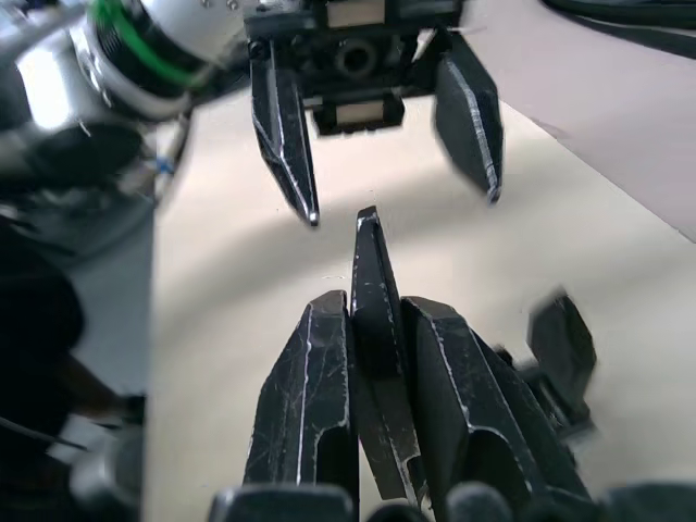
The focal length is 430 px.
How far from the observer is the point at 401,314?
0.089m

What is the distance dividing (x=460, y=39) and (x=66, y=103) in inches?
8.68

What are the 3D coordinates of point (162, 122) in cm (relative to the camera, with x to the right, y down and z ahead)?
(-11.8, -8.5, 26.8)

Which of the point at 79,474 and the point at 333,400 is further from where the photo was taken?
the point at 79,474

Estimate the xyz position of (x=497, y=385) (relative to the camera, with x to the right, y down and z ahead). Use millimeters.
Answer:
(22, 20, 65)

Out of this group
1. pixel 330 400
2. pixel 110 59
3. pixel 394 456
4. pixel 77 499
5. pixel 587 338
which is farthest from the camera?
pixel 77 499

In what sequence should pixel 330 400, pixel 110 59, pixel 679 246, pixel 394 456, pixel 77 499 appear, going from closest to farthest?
pixel 330 400 → pixel 394 456 → pixel 110 59 → pixel 679 246 → pixel 77 499

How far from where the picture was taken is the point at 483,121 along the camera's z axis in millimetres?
133

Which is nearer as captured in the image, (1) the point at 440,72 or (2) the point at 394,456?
(2) the point at 394,456

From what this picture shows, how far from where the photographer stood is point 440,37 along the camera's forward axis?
0.497 feet

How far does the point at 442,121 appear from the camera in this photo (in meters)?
0.166

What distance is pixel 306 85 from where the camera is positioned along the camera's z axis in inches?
6.10

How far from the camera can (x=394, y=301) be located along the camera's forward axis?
8.4cm

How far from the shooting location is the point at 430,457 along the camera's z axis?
0.233 ft

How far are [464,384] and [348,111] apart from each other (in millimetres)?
128

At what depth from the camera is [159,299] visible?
39.3 centimetres

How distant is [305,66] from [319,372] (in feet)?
0.402

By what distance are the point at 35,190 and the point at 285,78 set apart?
0.227 m

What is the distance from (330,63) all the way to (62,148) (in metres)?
0.189

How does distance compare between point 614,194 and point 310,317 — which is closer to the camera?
point 310,317

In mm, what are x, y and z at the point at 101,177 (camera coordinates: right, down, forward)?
(-159, -51, 272)

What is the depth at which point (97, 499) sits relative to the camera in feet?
1.278

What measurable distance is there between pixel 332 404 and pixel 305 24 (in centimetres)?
13.0
